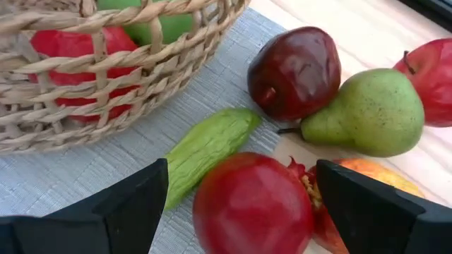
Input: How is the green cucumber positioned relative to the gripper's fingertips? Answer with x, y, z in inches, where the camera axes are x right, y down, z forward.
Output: -1.0, -0.1, 2.6
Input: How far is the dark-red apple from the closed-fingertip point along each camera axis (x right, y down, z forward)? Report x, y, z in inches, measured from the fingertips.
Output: 1.8, -2.5, 2.6
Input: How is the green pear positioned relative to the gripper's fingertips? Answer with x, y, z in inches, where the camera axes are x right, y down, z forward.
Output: 3.9, -1.2, 2.6
